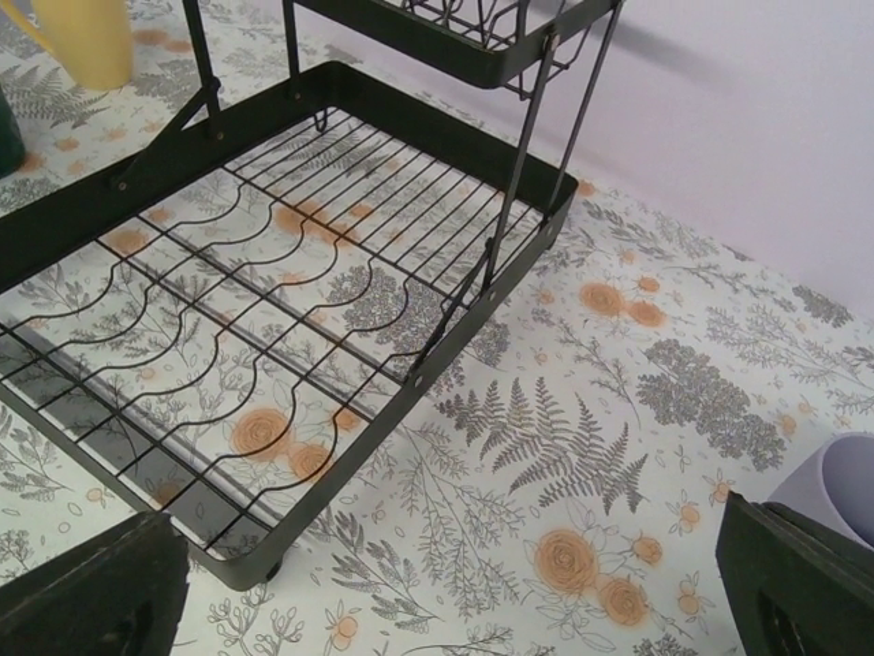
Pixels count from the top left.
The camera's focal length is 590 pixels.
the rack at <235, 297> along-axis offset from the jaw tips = 13.9 inches
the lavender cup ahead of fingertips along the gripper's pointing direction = 8.3 inches
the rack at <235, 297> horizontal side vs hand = left
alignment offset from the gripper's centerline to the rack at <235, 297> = 7.2 inches to the left; 4.0 inches down
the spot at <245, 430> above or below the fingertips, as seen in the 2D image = above
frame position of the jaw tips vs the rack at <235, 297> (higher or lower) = lower
